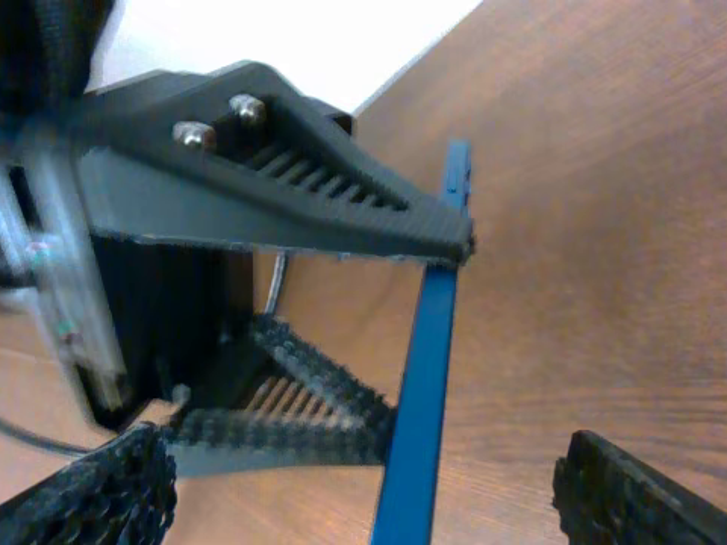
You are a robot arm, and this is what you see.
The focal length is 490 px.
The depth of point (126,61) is 70.7 centimeters.
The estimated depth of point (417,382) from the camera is 9.1 centimeters.
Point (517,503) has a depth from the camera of 24.6 centimeters.
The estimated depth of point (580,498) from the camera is 8.8 centimeters.
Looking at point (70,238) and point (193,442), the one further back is point (193,442).
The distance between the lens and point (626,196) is 25.8 centimeters.
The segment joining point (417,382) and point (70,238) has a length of 8.2 centimeters.
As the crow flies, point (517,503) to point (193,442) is 17.4 centimeters.
